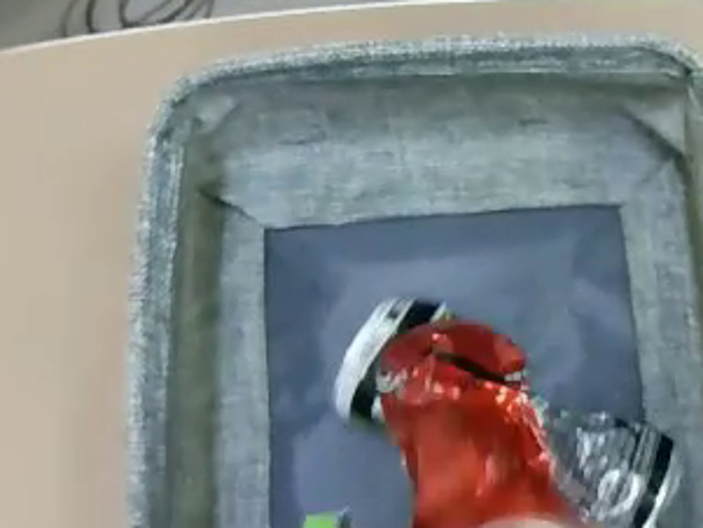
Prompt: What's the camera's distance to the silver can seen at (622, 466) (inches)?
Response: Approx. 11.5 in

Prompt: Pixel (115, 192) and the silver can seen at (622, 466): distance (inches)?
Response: Approx. 10.9 in

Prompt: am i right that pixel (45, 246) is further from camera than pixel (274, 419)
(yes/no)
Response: Yes

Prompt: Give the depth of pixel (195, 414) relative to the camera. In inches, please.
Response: Approx. 13.6 in

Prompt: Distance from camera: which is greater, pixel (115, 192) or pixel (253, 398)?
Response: Pixel (115, 192)

